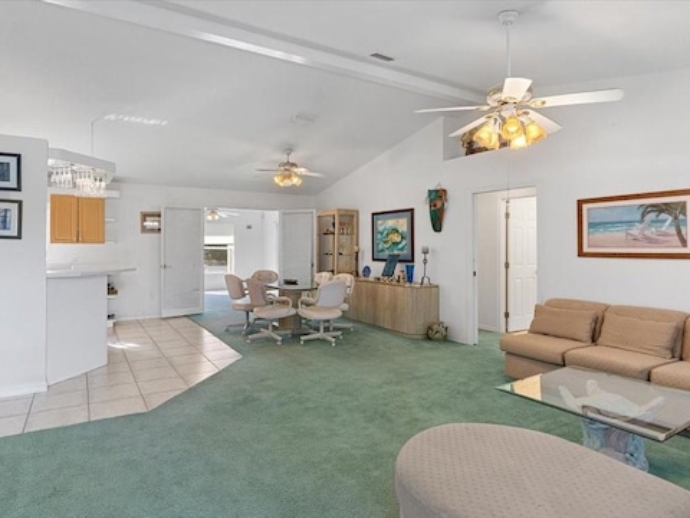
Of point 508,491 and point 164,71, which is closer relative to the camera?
point 508,491

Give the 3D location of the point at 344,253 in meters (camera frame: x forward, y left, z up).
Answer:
(8.12, 0.04, 0.10)

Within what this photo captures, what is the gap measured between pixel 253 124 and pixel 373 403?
386cm

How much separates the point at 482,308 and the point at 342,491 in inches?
199

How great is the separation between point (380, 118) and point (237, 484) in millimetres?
4945

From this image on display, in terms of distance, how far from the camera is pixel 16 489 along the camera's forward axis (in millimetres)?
2192

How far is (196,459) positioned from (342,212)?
18.9 ft

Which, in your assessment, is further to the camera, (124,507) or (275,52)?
(275,52)

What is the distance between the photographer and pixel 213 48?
3736mm

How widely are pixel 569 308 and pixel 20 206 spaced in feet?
17.5

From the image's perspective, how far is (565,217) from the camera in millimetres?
4836

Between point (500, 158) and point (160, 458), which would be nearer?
point (160, 458)

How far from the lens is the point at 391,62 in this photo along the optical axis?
13.9 ft

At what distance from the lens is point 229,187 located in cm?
822

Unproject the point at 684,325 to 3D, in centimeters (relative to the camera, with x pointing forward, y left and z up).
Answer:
(377, -281, -56)

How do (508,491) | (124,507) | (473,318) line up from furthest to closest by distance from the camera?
(473,318)
(124,507)
(508,491)

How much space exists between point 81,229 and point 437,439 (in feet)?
20.0

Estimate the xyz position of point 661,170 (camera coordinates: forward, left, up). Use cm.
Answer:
(412, -288, 81)

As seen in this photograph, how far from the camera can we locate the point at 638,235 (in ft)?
14.0

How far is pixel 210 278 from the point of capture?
463 inches

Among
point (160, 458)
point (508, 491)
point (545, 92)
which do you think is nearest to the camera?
point (508, 491)

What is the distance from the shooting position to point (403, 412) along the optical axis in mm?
3455

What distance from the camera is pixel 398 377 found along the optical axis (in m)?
4.34
